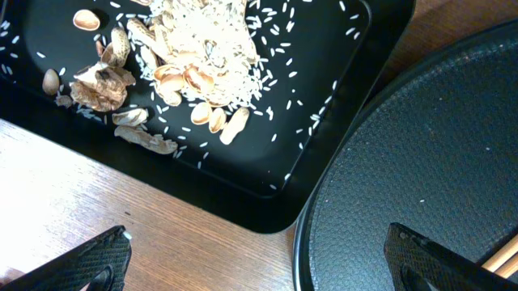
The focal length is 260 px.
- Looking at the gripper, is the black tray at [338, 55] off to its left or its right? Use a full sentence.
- From the hand's current position, the black tray at [338, 55] is to the right.
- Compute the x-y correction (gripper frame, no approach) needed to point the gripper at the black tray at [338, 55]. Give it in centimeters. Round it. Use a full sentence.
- The in-plane displacement from the gripper axis to the black tray at [338, 55] amounts to 6 cm to the right and 5 cm up.
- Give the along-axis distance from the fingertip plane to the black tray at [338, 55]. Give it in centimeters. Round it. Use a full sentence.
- The remaining forward travel before the fingers are even with the black tray at [338, 55] is 13 cm.
